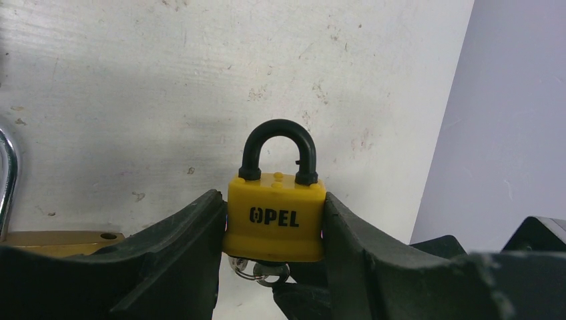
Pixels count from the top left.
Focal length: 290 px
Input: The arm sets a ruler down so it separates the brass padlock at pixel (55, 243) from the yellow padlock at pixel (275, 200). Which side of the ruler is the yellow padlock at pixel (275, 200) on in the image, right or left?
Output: right
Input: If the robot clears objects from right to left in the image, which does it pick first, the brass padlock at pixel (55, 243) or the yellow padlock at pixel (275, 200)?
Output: the yellow padlock
